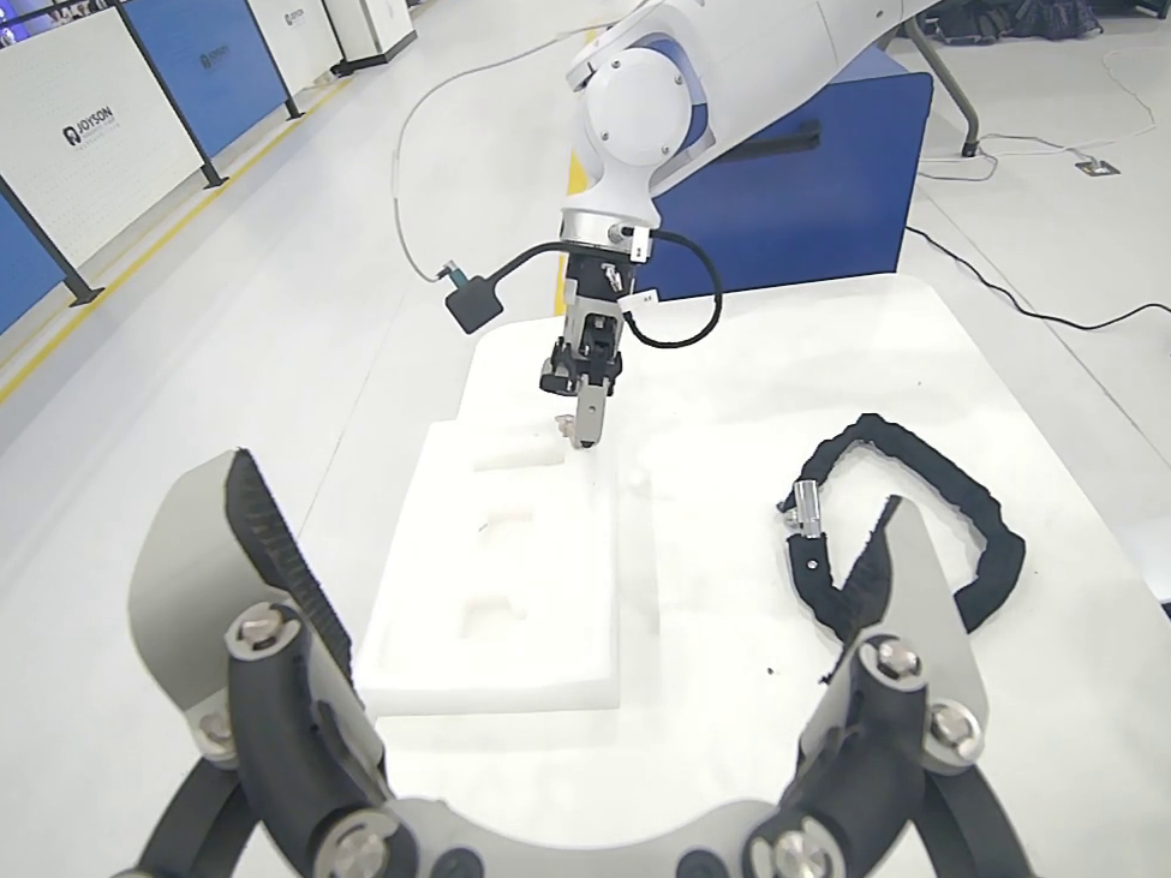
Operator: Out of the foam block at 501,598 and the blue cabinet at 812,178, which is closer in? Reply in plain English.
Robot: From the camera's viewpoint, the closer of the foam block at 501,598 and the blue cabinet at 812,178 is the foam block.
Operator: Report the point-to-point distance between the foam block at 501,598 and the blue cabinet at 812,178. A rough figure will do. Reply in plain English.
Robot: Going straight from the foam block at 501,598 to the blue cabinet at 812,178 covers 0.65 m.
Operator: Looking at the foam block at 501,598, how wide is it? A rough figure will do. Reply in plain English.
Robot: Side to side, the width of the foam block at 501,598 is about 0.20 m.
